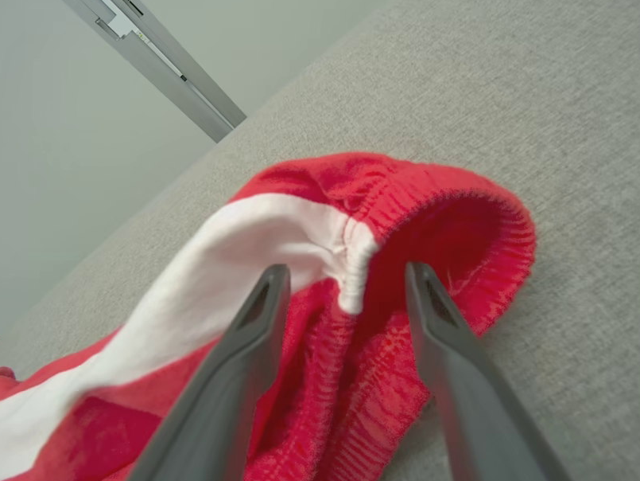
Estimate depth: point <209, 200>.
28.1 cm.

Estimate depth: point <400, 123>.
19.8 cm.

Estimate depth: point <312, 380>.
10.7 cm.

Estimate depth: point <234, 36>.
62.1 cm.

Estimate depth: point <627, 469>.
8.2 cm.

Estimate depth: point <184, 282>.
11.2 cm.

